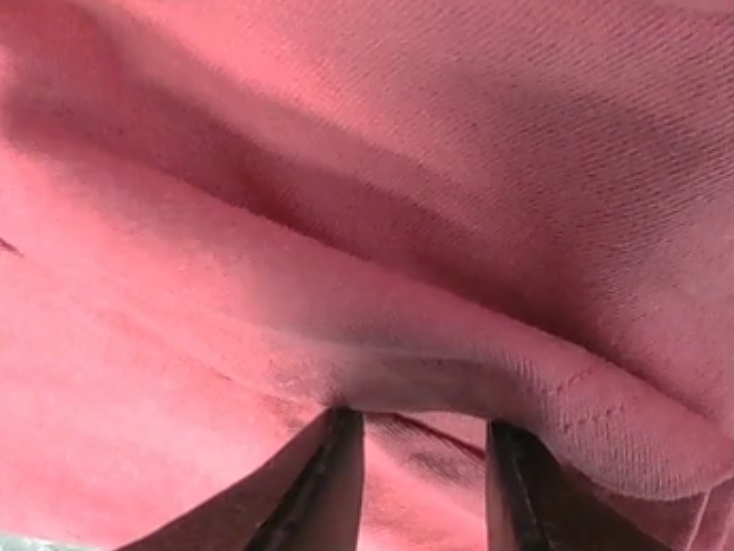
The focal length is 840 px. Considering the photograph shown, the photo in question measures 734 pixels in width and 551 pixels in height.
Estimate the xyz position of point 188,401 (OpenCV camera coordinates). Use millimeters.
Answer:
(-34, 24, 162)

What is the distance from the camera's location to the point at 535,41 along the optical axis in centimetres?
9.8

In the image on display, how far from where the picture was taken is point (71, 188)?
115mm

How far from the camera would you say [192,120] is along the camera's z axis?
116 mm

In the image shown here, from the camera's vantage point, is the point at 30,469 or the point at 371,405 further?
the point at 30,469

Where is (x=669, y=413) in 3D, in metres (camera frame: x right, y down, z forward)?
(0.048, 0.022, 0.129)

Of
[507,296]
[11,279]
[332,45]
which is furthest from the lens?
[11,279]

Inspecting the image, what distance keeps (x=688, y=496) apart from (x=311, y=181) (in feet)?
0.266

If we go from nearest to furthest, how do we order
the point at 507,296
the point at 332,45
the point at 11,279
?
the point at 332,45 → the point at 507,296 → the point at 11,279

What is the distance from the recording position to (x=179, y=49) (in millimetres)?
110

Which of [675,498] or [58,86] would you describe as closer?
[58,86]

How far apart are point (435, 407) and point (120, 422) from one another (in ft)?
0.226

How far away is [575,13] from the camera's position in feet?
0.310

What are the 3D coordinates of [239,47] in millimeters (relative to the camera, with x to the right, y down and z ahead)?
(-16, -28, 108)

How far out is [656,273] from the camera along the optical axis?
117 mm

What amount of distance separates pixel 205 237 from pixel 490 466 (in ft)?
0.176

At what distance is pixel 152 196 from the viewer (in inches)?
4.60

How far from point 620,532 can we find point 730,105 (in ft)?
0.170

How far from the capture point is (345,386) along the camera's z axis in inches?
5.33

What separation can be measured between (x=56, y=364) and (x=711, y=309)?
116 millimetres

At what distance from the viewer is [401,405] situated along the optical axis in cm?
13.7

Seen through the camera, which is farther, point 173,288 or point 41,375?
point 41,375
